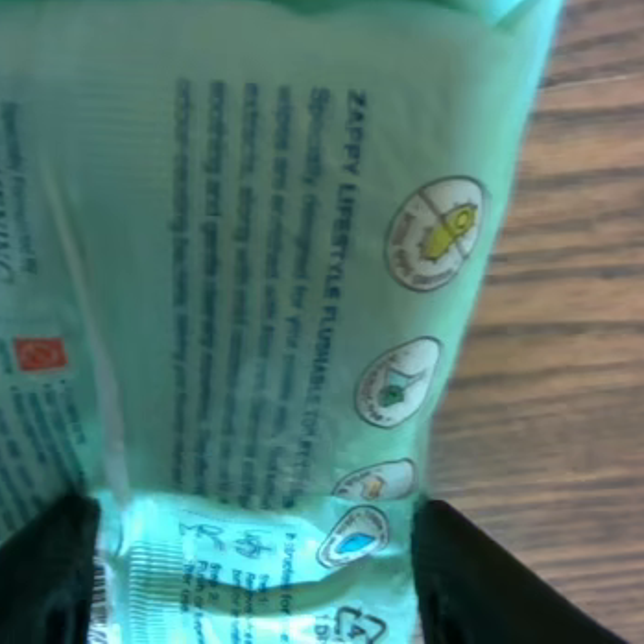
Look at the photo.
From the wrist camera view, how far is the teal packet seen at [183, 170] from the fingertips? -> 2.3 in
